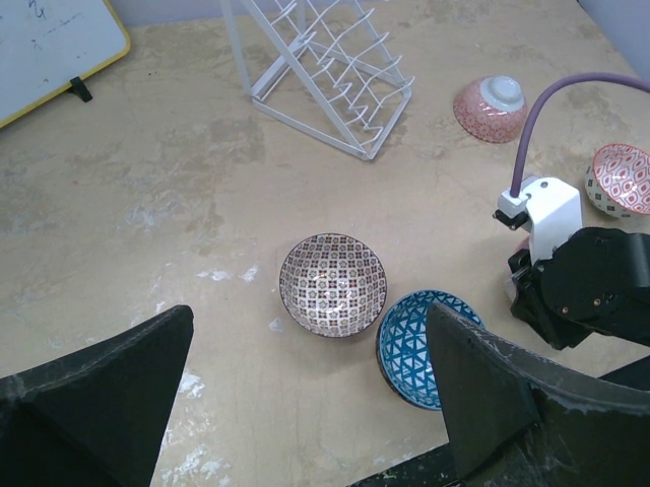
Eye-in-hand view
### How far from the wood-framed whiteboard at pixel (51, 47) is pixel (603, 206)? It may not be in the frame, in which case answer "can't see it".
approximately 77.2 centimeters

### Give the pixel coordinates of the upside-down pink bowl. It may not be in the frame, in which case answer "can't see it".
(490, 108)

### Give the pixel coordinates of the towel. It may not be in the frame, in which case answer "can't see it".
can't see it

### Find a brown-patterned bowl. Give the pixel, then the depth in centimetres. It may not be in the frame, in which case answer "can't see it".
(333, 284), 47.2 centimeters

